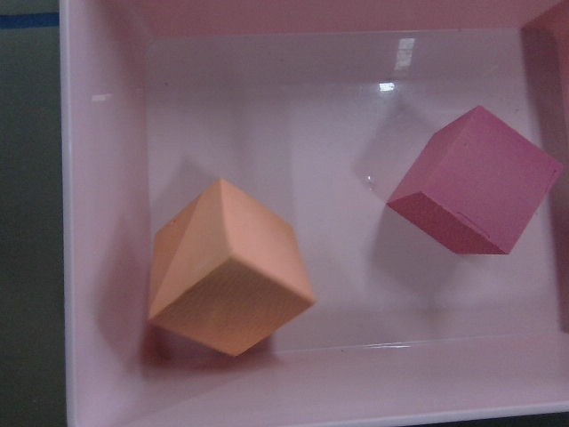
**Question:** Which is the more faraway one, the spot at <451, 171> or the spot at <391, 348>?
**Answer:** The spot at <391, 348>.

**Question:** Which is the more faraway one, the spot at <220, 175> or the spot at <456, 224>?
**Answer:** The spot at <220, 175>.

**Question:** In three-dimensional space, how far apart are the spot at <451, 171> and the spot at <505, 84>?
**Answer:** Around 0.121 m.

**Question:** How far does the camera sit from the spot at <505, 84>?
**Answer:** Around 0.302 m.

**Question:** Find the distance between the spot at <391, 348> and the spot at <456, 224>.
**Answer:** Around 0.098 m.

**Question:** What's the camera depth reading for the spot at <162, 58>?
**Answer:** Around 0.289 m.

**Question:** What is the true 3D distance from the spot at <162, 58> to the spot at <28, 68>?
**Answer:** Around 0.091 m.

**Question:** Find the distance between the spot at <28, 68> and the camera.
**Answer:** Around 0.284 m.

